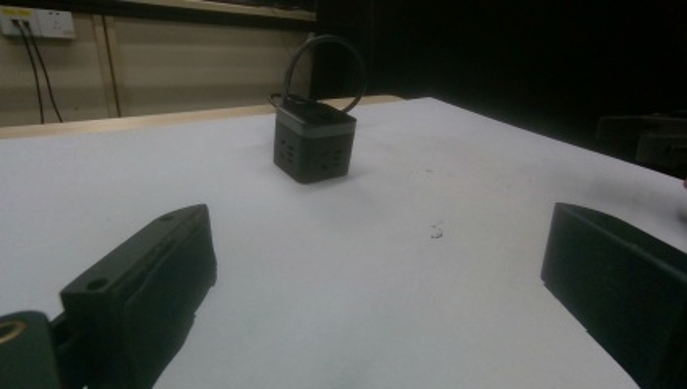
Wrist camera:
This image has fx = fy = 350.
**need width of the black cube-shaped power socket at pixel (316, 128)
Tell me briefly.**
It's about 7.3 centimetres across.

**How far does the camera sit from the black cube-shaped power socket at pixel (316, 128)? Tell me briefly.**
30.1 centimetres, roughly.

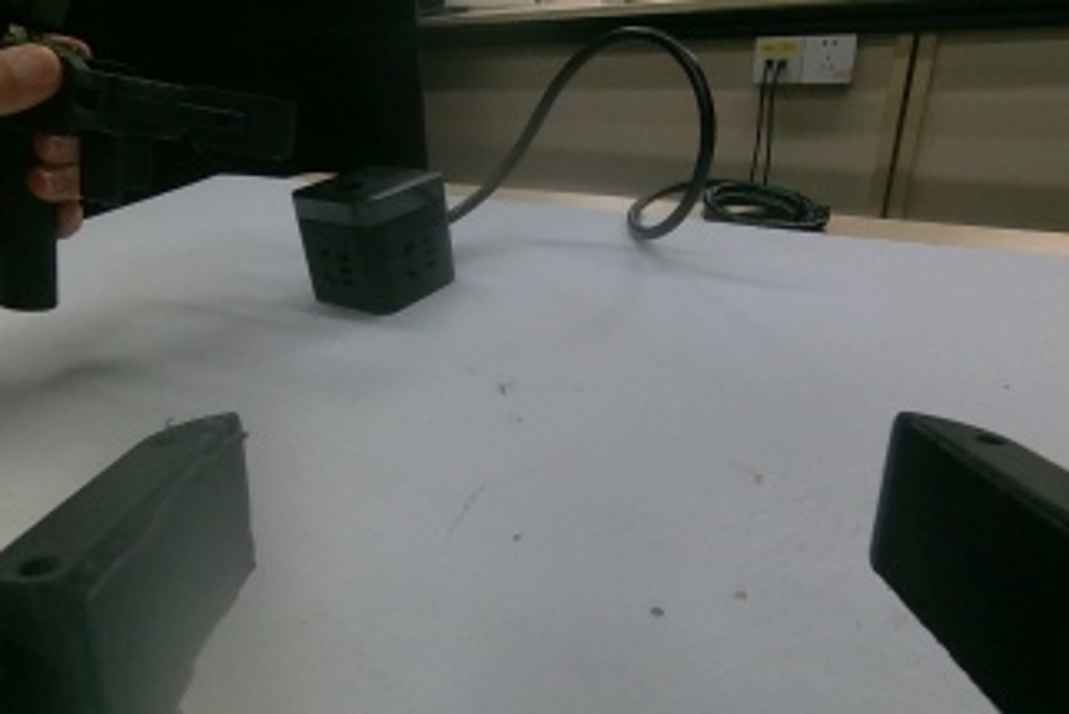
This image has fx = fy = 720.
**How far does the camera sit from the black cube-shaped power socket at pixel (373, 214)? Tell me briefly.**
33.1 centimetres, roughly.

